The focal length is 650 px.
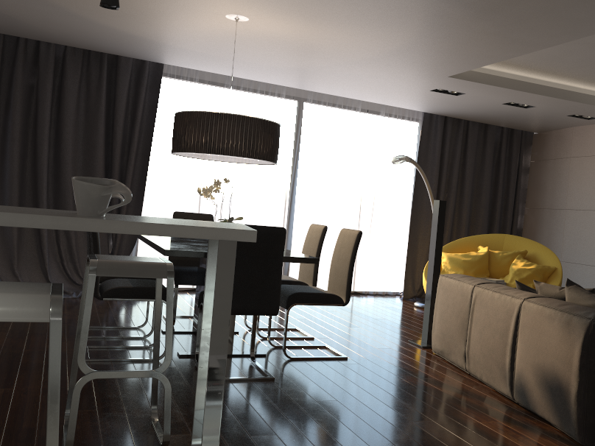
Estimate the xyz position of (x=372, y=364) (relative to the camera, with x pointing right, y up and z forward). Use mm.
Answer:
(546, -1035, 4712)

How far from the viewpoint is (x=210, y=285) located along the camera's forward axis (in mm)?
2820

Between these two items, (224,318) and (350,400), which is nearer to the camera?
(224,318)

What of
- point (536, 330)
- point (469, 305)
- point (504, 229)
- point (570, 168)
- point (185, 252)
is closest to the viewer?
point (536, 330)

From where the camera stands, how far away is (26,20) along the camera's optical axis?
5766mm

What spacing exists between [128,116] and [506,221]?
5.43m

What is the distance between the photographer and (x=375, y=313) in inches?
284

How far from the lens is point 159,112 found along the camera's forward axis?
24.6 ft

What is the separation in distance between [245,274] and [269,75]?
3597 millimetres

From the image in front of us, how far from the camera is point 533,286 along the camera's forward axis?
672cm

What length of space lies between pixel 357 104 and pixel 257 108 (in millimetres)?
1403

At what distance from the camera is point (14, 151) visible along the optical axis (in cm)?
663

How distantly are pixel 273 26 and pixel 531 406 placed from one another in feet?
11.0

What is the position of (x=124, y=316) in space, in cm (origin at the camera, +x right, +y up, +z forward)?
(-152, -83, 587)

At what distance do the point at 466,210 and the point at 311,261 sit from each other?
5.04m

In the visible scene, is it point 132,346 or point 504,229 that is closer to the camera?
point 132,346

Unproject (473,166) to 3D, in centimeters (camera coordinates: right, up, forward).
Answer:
(246, 79, 891)

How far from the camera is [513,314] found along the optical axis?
3953 mm

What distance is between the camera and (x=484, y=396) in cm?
406

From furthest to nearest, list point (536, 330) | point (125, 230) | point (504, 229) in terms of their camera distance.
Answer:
point (504, 229), point (536, 330), point (125, 230)

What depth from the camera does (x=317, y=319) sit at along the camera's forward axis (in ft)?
21.4

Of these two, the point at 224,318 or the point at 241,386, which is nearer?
the point at 224,318

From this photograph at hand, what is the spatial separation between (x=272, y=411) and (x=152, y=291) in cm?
130
